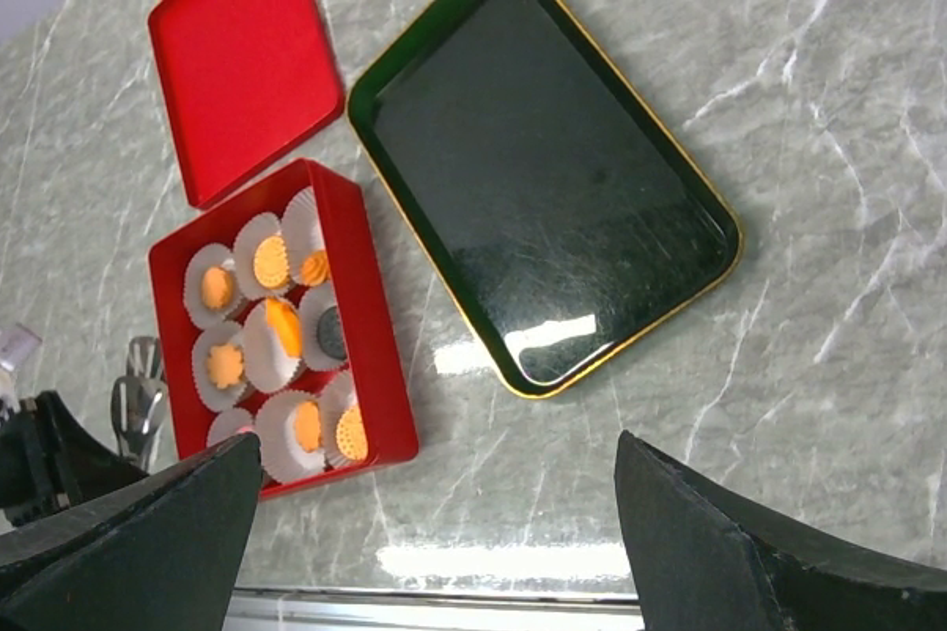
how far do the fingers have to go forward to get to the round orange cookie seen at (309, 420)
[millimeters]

220

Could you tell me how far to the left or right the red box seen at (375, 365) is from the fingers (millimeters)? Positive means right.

-57

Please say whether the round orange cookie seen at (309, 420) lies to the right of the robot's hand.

No.

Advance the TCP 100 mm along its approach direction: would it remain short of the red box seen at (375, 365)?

Yes.

